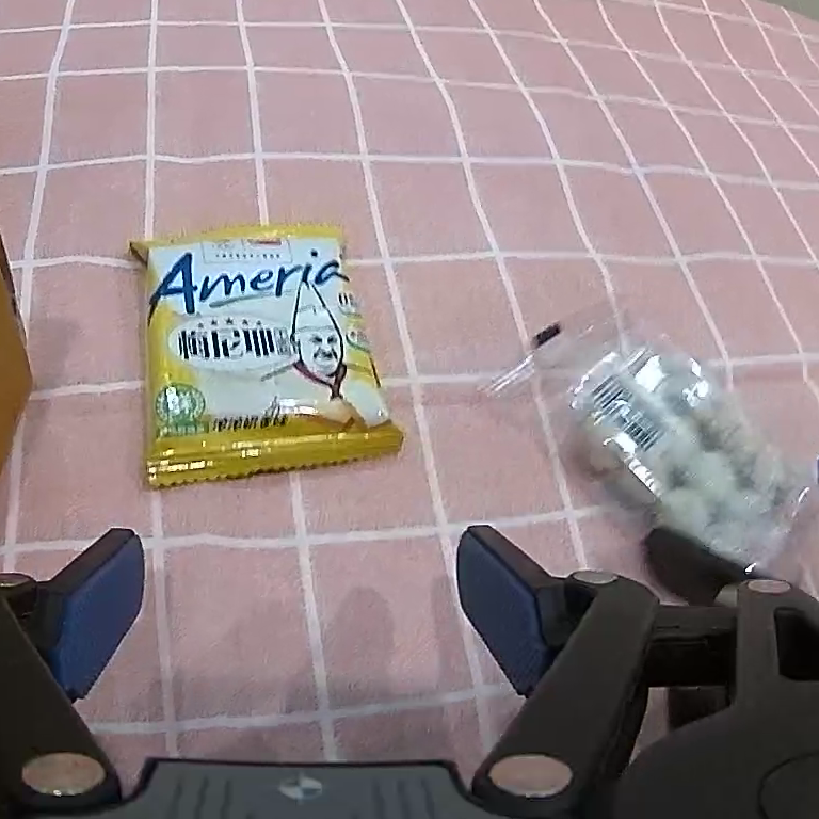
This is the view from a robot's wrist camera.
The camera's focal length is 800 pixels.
> What's the minimum gripper opening that fits around the yellow snack packet @ <265, 357> (centimetres)? Roughly is fine. Answer "not visible" if you can't see it.
Approx. 6 centimetres.
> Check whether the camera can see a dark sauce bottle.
No.
